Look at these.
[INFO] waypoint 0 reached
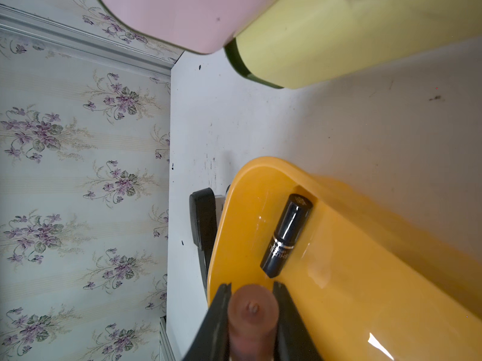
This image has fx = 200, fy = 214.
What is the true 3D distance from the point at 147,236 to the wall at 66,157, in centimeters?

28.3 cm

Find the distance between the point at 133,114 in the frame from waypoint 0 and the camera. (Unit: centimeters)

58.4 cm

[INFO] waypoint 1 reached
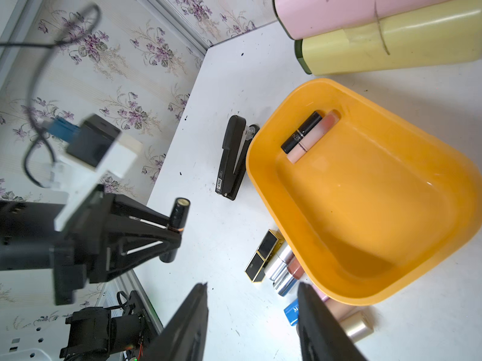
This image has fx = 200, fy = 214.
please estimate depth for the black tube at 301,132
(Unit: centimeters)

31.6 cm

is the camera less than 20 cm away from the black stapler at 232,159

no

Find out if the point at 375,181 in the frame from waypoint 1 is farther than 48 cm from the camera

no

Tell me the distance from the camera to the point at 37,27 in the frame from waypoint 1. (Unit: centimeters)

49.9 cm

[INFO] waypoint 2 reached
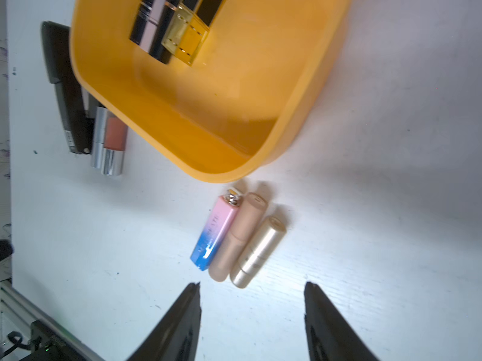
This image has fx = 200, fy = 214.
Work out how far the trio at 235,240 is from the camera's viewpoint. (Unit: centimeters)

17.7 cm

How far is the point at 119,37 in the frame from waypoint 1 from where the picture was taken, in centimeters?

60.2 cm

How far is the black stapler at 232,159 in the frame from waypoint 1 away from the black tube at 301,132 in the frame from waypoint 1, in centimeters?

13.8 cm

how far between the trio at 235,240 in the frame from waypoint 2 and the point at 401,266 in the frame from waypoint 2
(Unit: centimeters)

12.3 cm

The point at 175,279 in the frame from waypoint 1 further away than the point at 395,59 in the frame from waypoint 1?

yes

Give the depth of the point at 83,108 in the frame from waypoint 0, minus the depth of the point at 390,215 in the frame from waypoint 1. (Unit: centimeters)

30.0 cm

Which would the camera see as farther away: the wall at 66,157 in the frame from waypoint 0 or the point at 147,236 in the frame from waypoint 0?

the point at 147,236 in the frame from waypoint 0

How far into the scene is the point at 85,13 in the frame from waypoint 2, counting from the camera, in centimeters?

20.3 cm

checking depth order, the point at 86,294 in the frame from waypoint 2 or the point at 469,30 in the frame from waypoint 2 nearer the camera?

the point at 469,30 in the frame from waypoint 2

